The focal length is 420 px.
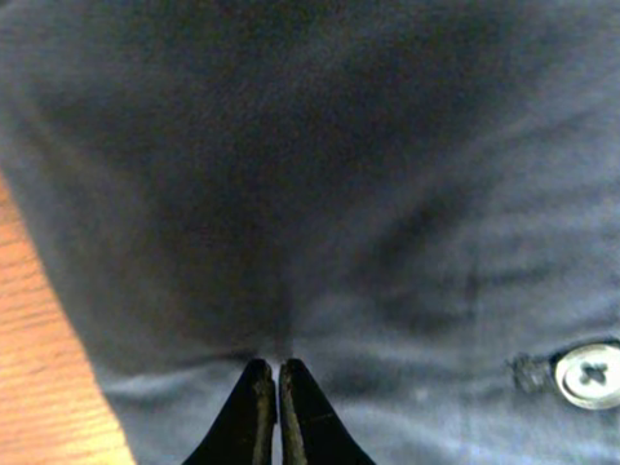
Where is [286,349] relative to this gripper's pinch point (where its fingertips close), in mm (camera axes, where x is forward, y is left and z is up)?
(19, -2, 2)

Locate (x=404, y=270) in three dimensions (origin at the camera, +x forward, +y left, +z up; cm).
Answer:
(10.7, -2.3, -1.0)

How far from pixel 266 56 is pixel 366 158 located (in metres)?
0.03

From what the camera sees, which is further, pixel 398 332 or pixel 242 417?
pixel 398 332

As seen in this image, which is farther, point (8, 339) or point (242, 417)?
point (8, 339)

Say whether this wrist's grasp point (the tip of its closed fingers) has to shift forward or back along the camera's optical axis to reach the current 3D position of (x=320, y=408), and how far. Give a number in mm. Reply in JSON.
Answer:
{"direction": "back", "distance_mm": 26}

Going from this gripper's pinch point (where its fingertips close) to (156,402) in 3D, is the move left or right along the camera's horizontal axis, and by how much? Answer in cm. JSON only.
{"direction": "left", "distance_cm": 3.5}

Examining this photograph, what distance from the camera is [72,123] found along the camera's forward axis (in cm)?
9.6

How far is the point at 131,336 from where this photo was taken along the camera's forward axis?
11.1 cm

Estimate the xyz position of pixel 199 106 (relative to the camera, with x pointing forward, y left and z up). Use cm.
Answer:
(9.6, 2.6, 2.9)

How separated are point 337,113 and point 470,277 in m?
0.05

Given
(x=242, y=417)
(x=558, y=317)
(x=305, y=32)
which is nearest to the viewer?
(x=242, y=417)

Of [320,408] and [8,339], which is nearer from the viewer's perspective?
[320,408]

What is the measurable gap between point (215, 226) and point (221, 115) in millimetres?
27

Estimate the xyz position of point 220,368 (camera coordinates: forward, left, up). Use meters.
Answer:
(0.114, 0.025, -0.038)

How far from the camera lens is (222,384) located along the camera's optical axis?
11.5 centimetres

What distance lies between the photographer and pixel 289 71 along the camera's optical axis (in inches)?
3.61

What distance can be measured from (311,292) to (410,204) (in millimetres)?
33

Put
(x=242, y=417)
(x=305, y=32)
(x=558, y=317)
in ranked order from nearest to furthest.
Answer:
(x=242, y=417)
(x=305, y=32)
(x=558, y=317)

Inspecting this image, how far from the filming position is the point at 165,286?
10.7 centimetres

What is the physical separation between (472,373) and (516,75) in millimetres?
73

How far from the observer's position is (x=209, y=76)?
9.3 centimetres

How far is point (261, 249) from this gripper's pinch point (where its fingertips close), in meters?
0.03

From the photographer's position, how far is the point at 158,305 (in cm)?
10.9

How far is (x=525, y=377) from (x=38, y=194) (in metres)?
0.13

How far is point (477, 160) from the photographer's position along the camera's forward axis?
9.9 centimetres

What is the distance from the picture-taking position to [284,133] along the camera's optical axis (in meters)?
0.10
